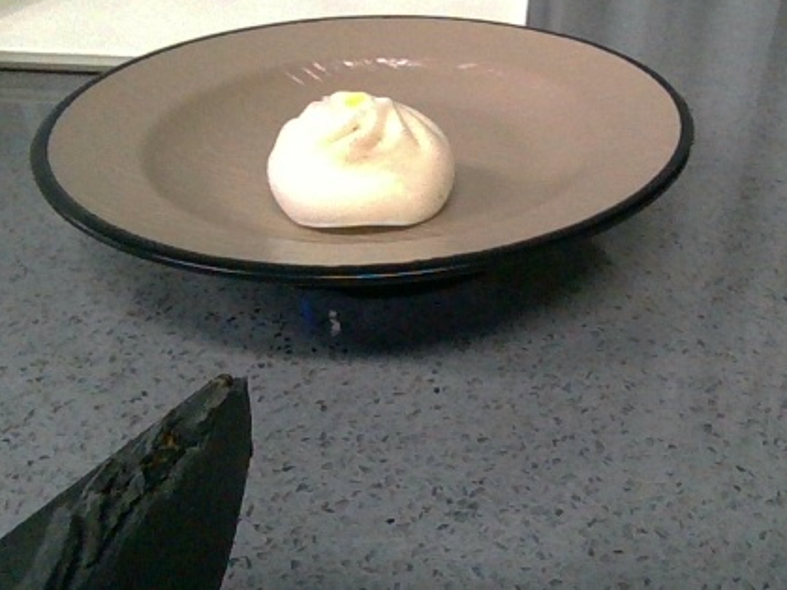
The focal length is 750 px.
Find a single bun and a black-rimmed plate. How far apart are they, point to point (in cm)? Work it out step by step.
Single bun: pixel (359, 160), depth ≈ 22.3 cm
Black-rimmed plate: pixel (534, 109), depth ≈ 31.5 cm
Gap across the image ≈ 6.6 cm
Depth gap = 31.5 − 22.3 = 9.2 cm
Distance = √(gap across the image² + depth gap²) = √(6.6² + 9.2²) = 11.3 cm
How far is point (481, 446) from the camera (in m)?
0.195
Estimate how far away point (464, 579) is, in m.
0.162
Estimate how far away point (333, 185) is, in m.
0.224
